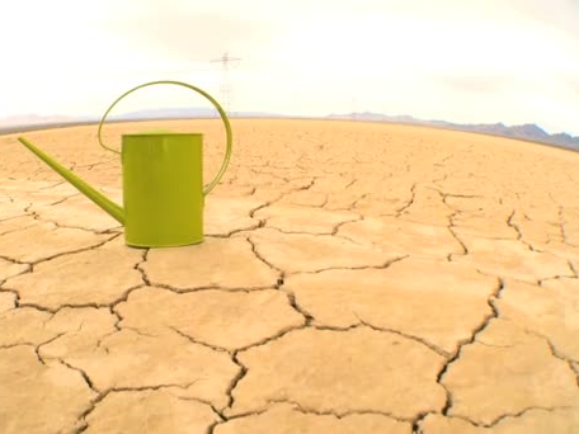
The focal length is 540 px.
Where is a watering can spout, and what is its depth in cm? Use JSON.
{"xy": [79, 183], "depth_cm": 92.7}
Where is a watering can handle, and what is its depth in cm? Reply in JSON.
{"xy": [199, 92], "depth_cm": 88.7}
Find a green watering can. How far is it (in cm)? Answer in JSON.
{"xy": [155, 182], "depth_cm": 89.6}
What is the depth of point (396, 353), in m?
0.658
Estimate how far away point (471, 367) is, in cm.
64.0
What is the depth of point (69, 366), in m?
0.643
